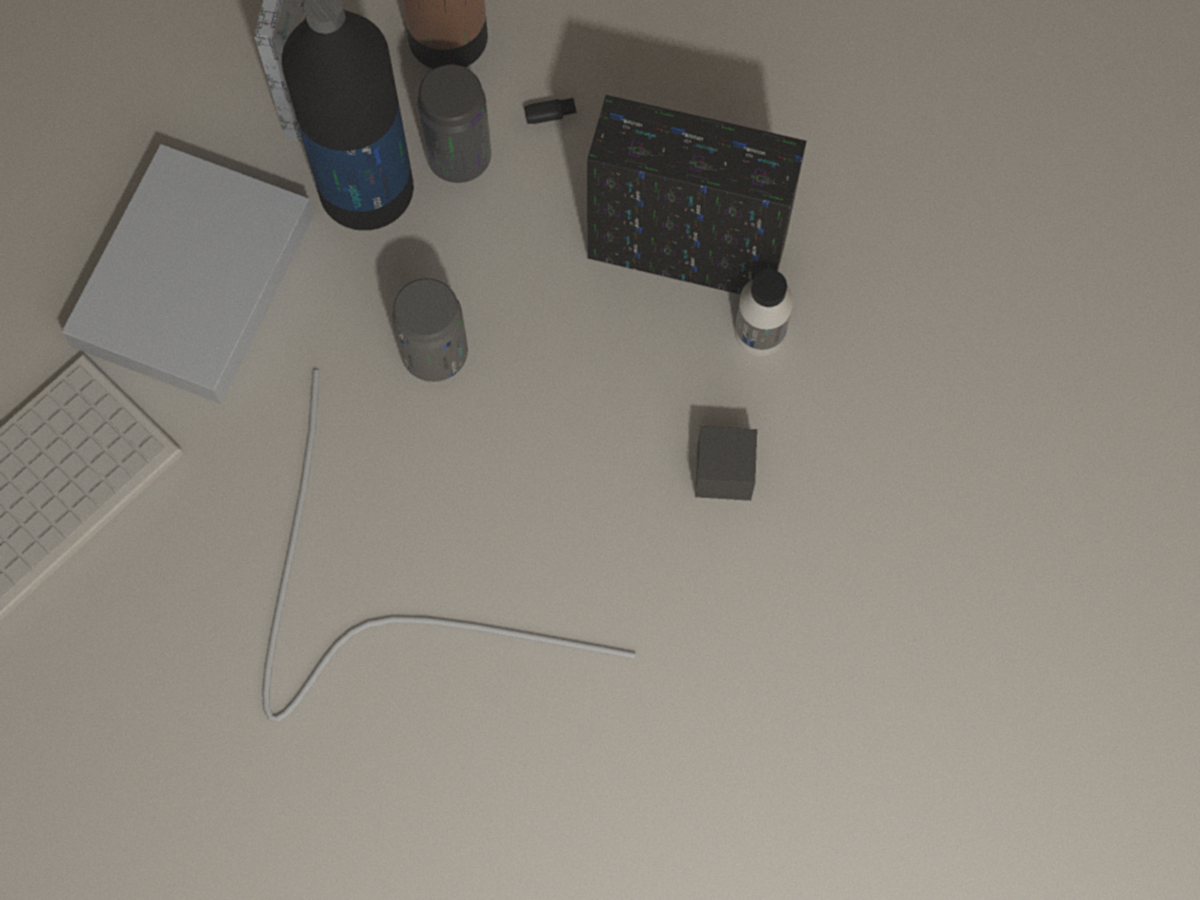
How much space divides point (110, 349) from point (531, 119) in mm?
438

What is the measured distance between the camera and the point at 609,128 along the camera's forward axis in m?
1.65

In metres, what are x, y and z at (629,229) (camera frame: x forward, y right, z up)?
(1.745, 0.026, 0.192)

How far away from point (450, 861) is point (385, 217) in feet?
1.90

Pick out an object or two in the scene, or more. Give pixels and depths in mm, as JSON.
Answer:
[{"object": "bottle", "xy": [349, 115], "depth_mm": 1633}, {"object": "cube", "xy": [726, 463], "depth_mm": 1709}]

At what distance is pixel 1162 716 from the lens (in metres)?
1.69

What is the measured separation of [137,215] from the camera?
5.905 feet

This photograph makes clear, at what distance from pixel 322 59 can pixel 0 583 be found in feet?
1.73

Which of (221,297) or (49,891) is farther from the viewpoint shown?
(221,297)

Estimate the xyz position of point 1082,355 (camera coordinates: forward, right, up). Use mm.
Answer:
(1796, 432, 85)

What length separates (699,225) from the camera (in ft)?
5.59

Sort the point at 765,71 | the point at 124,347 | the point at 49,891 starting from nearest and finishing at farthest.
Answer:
the point at 49,891
the point at 124,347
the point at 765,71

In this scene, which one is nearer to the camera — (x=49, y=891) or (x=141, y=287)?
(x=49, y=891)

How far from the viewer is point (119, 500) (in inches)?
68.25

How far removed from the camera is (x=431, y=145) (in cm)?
179.2

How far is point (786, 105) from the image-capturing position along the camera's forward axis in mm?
1878

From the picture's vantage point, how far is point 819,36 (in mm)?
1903

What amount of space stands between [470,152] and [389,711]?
50.2 cm
